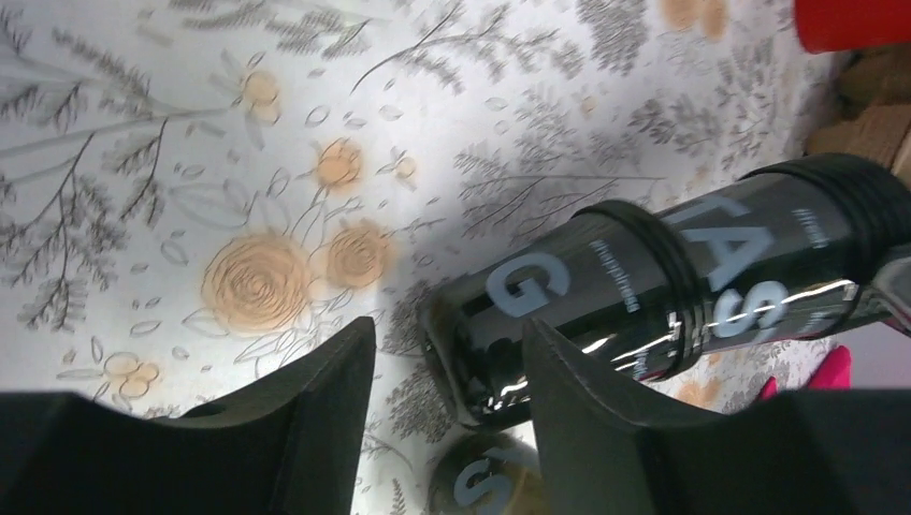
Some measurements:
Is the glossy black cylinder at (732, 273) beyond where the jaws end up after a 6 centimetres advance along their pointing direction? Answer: No
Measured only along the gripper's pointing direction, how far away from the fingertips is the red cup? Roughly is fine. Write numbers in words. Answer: Twenty-eight centimetres
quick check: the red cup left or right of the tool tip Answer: Right
